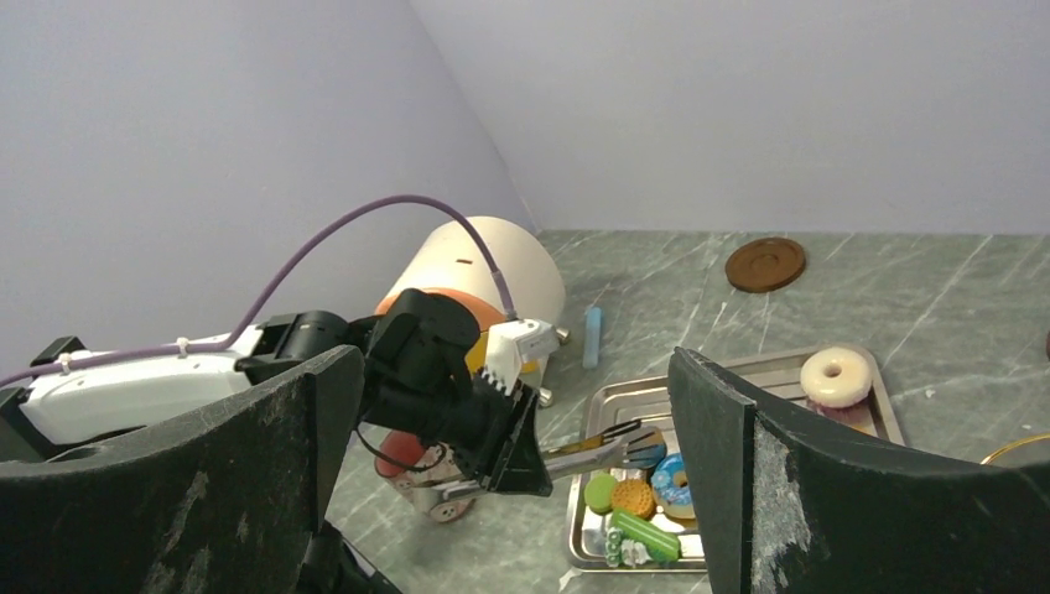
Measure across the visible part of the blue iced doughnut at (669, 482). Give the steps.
Physical span: about 5.9 cm
Edges: (663, 460), (677, 518)
Apparent span = sqrt((677 - 663)^2 + (518 - 460)^2) = 60 px
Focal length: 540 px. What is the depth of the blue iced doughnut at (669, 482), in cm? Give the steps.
Distance = focal length * physical span / apparent span = 540 * 5.9 / 60 = 53.1 cm
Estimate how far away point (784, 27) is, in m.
0.643
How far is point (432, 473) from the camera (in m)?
0.640
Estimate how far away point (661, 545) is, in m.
0.530
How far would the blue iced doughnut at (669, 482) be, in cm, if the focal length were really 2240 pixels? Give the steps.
Distance = focal length * physical span / apparent span = 2240 * 5.9 / 60 = 220.3 cm
